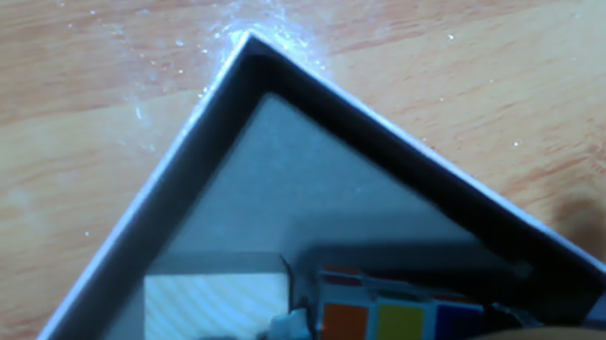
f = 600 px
### Report the point-to-point distance between the pale beige block at (214,316) and the surface at (349,102). Measure in centimetres. Just the number.
8.6

### From where this photo was taken, how far away is the pale beige block at (214,316) in centimetres? Just the number.
20.4

### If I'm looking through this camera, how far away is the surface at (440,102) in centimetres? Just the number.
26.1

### What distance is the surface at (494,88) from the camera at in centimetres? Just the number.
26.1

### Please give distance of the surface at (93,20) from the surface at (104,301). Measure in centimetres. Just the number.
11.8

